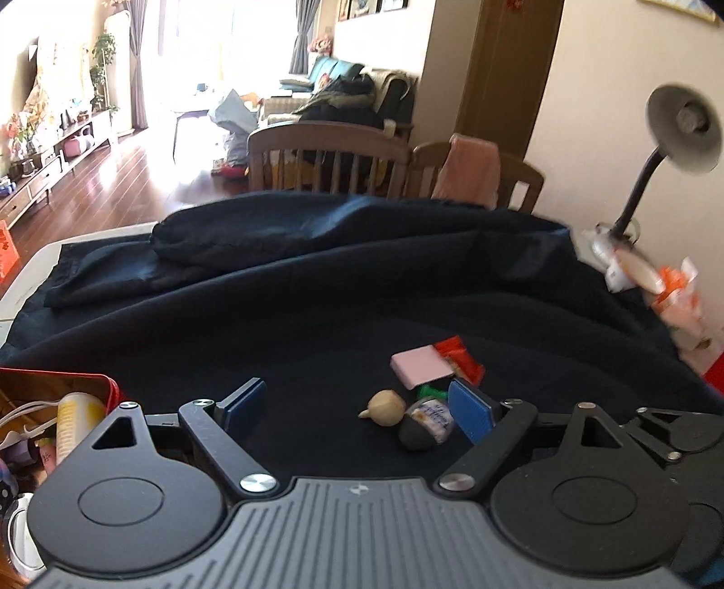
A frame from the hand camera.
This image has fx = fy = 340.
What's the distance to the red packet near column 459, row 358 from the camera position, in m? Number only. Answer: 0.291
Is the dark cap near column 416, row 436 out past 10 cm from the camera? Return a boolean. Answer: true
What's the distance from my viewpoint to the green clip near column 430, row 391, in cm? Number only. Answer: 27.3
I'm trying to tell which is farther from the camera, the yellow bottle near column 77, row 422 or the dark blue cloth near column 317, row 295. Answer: dark blue cloth
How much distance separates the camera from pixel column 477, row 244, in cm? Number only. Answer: 37.5
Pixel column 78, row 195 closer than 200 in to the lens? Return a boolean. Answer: true
